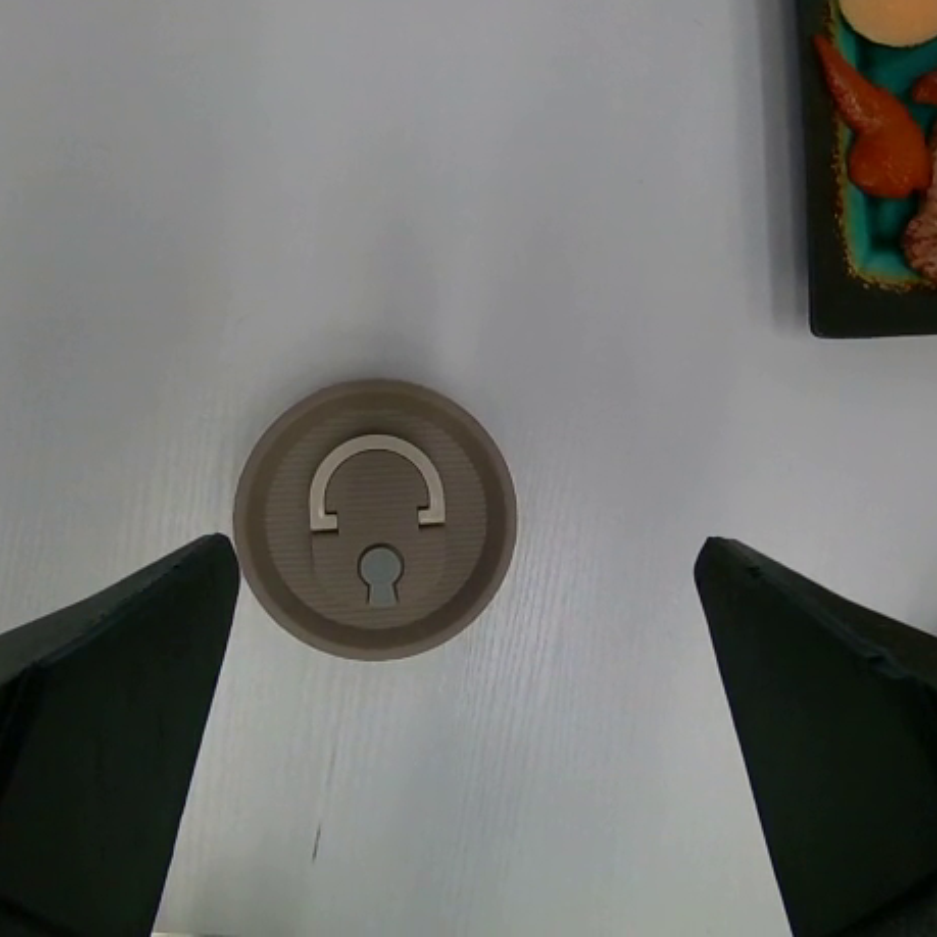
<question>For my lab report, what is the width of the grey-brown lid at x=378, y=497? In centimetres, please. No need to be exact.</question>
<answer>about 11 cm</answer>
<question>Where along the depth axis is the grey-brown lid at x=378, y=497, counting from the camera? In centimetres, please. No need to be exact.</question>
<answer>about 33 cm</answer>
